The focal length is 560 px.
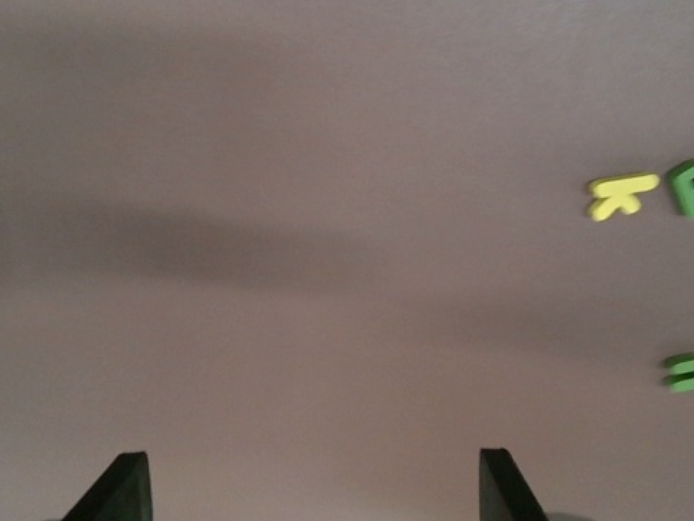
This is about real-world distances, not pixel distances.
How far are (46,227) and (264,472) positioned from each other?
0.205m

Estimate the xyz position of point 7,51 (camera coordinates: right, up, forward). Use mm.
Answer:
(-160, 99, 262)

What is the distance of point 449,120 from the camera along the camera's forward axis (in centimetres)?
28.5

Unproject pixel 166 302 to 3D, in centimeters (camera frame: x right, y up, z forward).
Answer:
(-10.2, -2.4, 31.9)

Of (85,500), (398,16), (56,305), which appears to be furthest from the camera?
(56,305)

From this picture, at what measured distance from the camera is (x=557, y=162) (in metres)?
0.297

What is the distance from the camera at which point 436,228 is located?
30.9 cm

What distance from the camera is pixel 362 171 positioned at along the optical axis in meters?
0.294

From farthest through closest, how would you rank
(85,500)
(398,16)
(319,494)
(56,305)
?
(319,494) > (56,305) > (398,16) > (85,500)

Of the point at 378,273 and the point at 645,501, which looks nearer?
the point at 378,273

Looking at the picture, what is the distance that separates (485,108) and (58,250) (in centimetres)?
24.0

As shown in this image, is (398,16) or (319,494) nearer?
(398,16)

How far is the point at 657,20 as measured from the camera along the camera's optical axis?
0.271m

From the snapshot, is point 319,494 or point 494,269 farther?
point 319,494

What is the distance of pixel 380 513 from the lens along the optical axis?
393mm

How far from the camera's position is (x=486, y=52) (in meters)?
0.273

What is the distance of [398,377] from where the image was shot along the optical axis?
34.8 centimetres

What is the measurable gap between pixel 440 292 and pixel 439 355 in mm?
44

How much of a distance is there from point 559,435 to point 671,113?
0.215 meters

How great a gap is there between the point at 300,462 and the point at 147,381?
11.3 cm

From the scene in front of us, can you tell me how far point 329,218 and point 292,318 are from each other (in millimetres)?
65

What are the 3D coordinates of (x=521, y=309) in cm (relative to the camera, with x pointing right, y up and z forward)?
(10.4, -2.9, 33.3)

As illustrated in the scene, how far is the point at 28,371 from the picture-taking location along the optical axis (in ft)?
1.094
